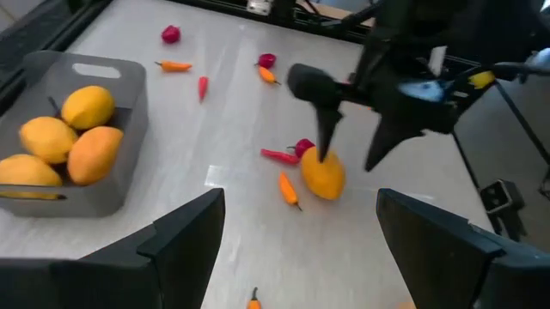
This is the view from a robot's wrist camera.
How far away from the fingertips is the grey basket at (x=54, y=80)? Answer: Estimated at 41.7cm.
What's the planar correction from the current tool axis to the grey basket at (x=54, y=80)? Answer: Move the gripper 30.7cm left and 2.7cm up.
